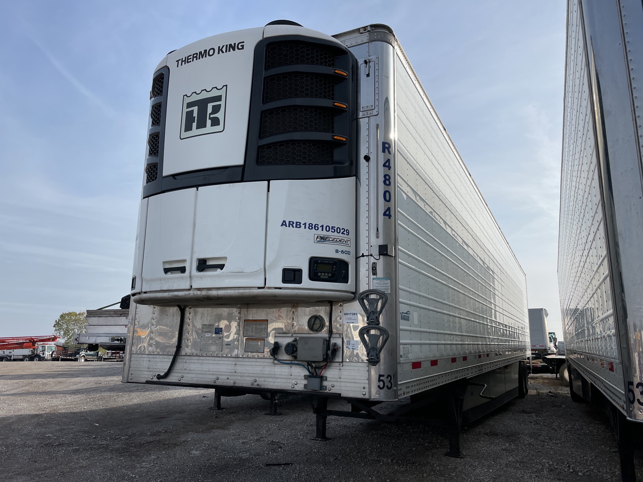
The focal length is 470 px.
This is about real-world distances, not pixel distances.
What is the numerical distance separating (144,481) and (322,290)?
9.28ft

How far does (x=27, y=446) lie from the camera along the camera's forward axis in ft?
19.6

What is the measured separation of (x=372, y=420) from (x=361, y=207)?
16.7 feet

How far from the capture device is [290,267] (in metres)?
3.62

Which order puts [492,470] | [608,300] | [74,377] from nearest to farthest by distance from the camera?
[608,300]
[492,470]
[74,377]

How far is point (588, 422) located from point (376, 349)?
6.71 m

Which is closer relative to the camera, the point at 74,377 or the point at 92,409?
the point at 92,409

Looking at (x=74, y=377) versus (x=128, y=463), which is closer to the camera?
(x=128, y=463)

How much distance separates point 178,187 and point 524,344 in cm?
1368

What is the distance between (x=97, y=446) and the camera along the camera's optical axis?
6074 millimetres

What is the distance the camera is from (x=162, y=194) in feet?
13.6

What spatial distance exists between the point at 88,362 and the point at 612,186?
30656 millimetres

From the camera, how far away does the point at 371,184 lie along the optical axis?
13.1 feet

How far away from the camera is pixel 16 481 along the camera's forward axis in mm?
4582

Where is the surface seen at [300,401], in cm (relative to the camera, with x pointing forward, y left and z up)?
(998, 45, -343)

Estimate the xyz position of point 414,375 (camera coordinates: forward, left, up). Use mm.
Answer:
(4078, -808, -1173)

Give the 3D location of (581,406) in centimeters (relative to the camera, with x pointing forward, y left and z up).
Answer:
(1031, -573, -364)

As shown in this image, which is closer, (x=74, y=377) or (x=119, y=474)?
(x=119, y=474)

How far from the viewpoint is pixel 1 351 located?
34.6 metres

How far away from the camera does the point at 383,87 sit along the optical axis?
4180 millimetres

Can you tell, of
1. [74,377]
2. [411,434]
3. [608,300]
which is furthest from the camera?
[74,377]

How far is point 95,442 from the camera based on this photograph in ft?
20.6

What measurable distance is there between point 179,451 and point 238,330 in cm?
267
